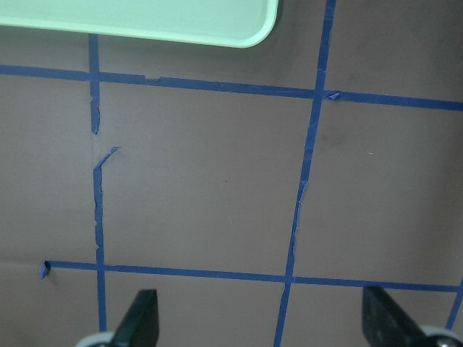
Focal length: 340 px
Q: Can you see if the blue tape grid located at (95, 76) is left of the fingertips? (Y/N)
A: Y.
Q: What is the projected distance from the fingertips to the blue tape grid located at (95, 76) along the approach direction? I need it in cm. Reply in plain English.
A: 21.4 centimetres in the pointing direction.
Q: Is the blue tape grid located at (95, 76) higher or lower than the gripper's aim point in the wrist camera, and by what distance? I need it in cm. Reply in plain English.
A: Roughly 14.2 centimetres up.
